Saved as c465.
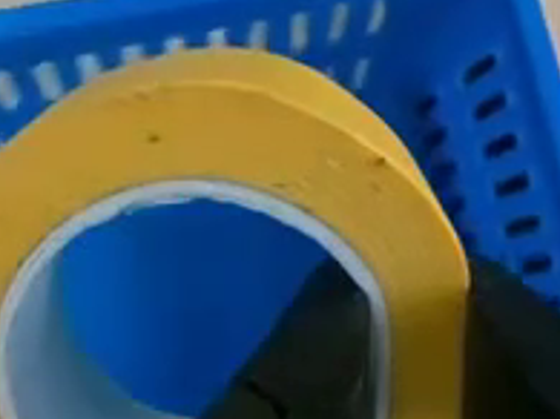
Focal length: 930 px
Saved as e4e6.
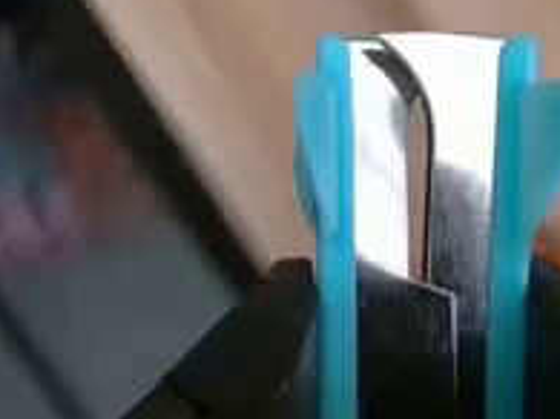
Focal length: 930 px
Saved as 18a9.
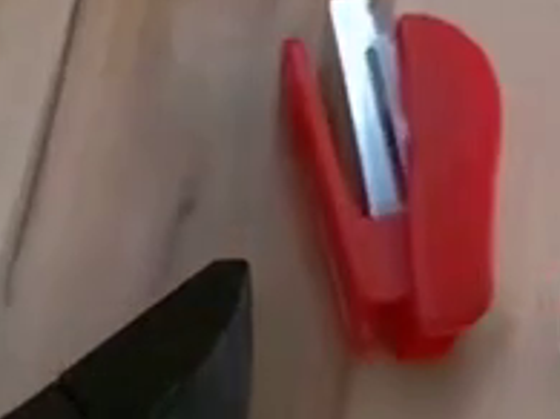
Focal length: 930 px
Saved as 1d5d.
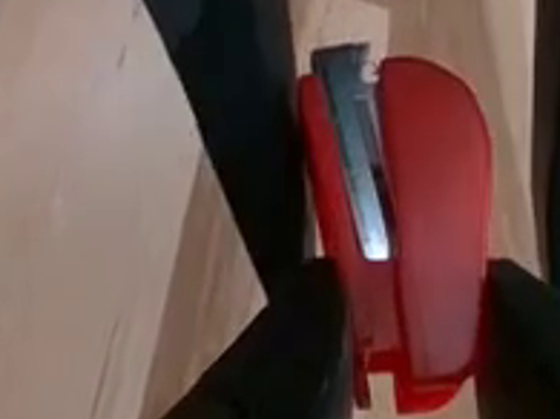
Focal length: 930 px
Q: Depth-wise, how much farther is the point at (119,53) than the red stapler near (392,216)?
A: 12.4 centimetres.
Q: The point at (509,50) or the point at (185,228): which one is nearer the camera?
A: The point at (185,228).
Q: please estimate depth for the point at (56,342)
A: 18.2 centimetres.
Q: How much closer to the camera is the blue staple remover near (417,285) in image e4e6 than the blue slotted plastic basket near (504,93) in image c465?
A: 6.2 centimetres.
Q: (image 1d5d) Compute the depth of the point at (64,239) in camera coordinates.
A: 19.5 centimetres.
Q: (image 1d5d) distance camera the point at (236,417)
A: 7.0 centimetres.
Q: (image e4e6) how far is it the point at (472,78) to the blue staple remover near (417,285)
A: 2.1 centimetres.
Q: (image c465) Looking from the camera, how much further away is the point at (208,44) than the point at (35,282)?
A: 4.4 centimetres.
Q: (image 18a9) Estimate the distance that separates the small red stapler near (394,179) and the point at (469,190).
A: 0.8 centimetres.
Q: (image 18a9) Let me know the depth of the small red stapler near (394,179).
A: 10.6 centimetres.
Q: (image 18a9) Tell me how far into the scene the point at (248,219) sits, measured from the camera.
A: 11.8 centimetres.
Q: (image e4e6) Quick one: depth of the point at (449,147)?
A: 8.9 centimetres.
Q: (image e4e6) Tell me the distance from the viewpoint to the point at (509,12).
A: 21.4 centimetres.
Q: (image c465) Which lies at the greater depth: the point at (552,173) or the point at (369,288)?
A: The point at (552,173).
